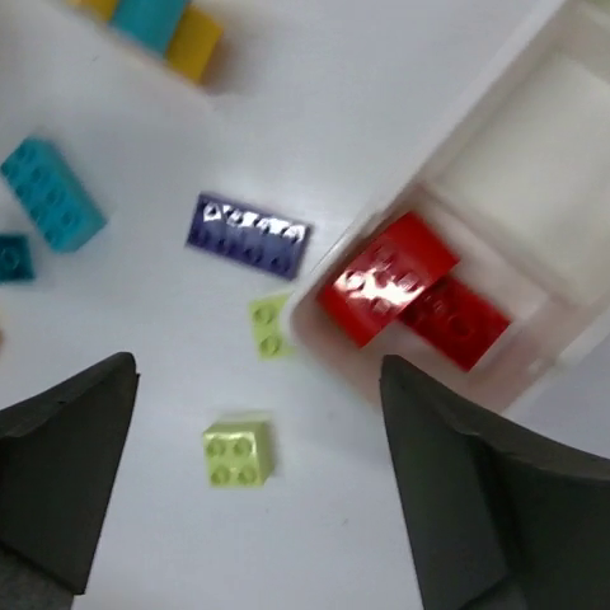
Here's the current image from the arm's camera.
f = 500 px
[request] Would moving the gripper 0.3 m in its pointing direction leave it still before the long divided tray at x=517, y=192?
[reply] no
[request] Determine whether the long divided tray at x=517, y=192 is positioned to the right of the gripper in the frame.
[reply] yes
